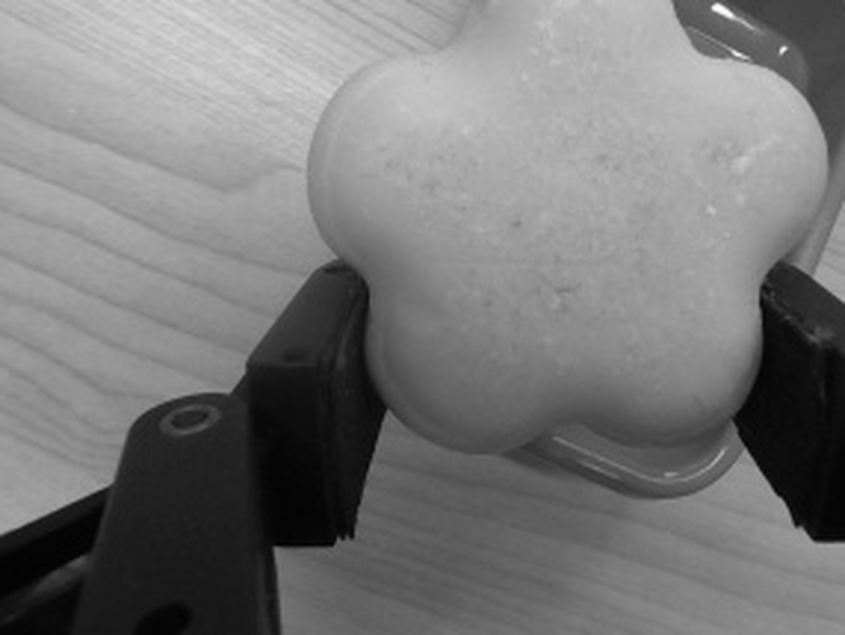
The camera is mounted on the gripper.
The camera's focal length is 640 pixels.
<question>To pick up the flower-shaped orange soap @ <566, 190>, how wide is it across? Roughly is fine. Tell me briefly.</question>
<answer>Roughly 59 mm.</answer>
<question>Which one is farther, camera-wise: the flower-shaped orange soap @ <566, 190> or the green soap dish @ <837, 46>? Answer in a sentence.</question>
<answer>The green soap dish sits farther back.</answer>
